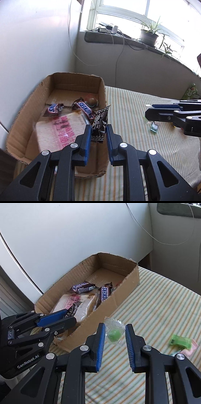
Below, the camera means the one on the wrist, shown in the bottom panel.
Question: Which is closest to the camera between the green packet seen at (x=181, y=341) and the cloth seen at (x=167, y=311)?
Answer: The green packet

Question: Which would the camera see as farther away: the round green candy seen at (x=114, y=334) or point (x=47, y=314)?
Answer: Point (x=47, y=314)

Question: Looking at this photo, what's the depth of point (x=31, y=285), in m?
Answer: Roughly 0.265 meters

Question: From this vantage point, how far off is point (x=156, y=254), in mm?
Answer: Roughly 576 millimeters

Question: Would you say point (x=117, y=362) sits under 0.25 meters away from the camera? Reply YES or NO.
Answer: YES

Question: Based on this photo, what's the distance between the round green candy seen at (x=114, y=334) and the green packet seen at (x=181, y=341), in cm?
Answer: Roughly 13.9 centimeters

